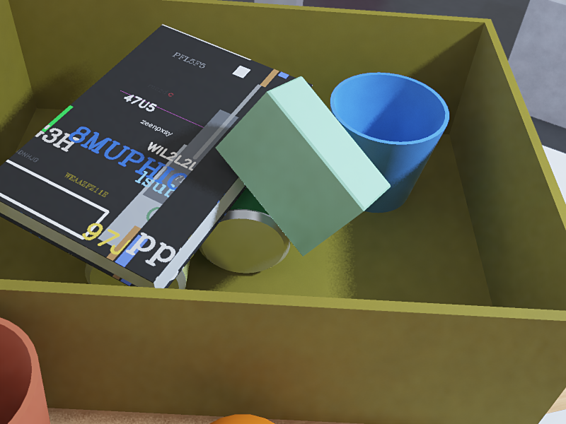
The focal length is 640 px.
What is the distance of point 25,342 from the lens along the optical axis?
0.975 ft

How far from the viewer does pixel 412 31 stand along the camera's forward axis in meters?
0.530

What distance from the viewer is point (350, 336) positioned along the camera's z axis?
33.0 cm

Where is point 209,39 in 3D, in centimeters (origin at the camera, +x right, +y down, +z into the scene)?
(-6.2, -14.6, 53.9)

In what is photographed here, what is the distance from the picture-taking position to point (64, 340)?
1.114 feet

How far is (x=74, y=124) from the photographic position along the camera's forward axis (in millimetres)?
431

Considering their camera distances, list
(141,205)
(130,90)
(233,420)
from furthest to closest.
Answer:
(130,90) > (141,205) > (233,420)

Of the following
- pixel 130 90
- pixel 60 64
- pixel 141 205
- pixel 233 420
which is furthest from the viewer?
pixel 60 64

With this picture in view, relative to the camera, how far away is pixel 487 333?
0.326 m

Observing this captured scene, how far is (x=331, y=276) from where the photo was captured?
1.565 ft

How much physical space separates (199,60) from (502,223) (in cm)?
25.2

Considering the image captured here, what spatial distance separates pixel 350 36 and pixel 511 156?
0.172m

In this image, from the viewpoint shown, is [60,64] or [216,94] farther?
[60,64]

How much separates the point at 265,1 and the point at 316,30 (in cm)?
150.7

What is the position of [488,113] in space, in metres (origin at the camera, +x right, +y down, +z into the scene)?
(0.161, -0.077, 0.501)

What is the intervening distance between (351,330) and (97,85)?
0.851ft

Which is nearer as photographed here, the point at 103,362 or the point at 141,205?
the point at 103,362

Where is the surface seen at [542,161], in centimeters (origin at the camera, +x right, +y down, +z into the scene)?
(16.3, -3.2, 40.2)

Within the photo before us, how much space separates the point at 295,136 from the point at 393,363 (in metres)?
0.139

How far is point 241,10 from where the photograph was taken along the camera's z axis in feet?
1.706

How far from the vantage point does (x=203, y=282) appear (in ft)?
1.528

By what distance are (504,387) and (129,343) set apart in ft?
0.695

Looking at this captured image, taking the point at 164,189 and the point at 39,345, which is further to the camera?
the point at 164,189
